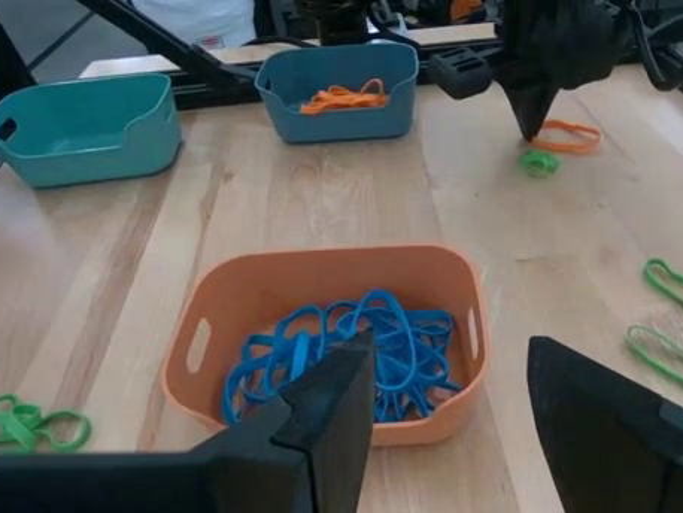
In the real world, how wide is the small blue basket @ 300,72? Use inches.
Answer: Somewhere near 5.6 inches.
What's the distance between the small blue basket @ 300,72 and the orange basket @ 254,290? Use inches.
Answer: It's about 12.5 inches.
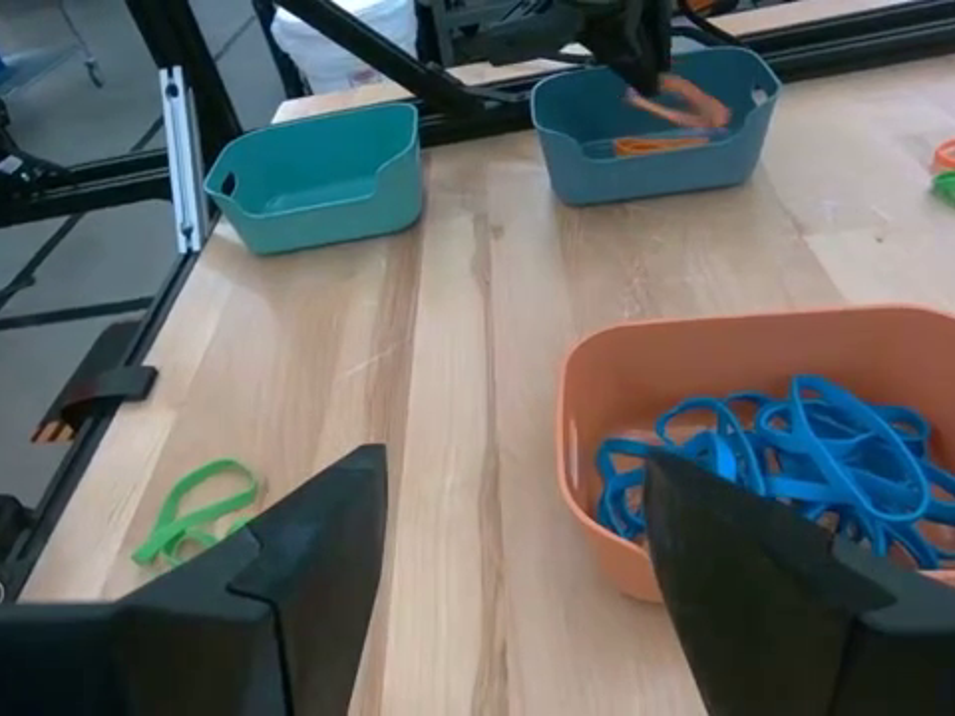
In the real world, how wide is the teal basket @ 313,181? Use inches.
Answer: Somewhere near 5.6 inches.
What's the distance between the teal basket @ 313,181 and the orange basket @ 902,355? Use inches.
Answer: It's about 16.8 inches.
